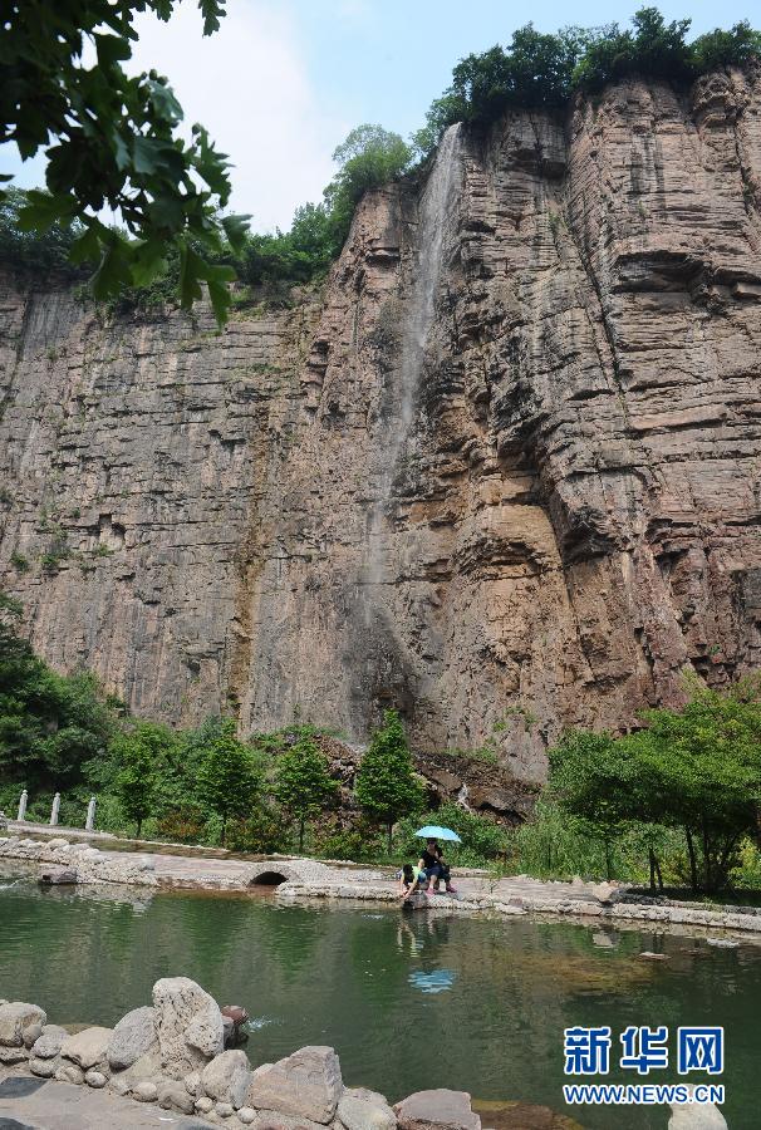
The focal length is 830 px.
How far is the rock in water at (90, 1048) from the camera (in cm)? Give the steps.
Edge pixels: (61, 1048), (108, 1048)
Actual size ≈ 31.1 cm
Size in the image = 108 - 61 = 47 px
Distance from the camera = focal length × actual size / size in the image = 830 × 31.1 / 47 = 549.2 cm
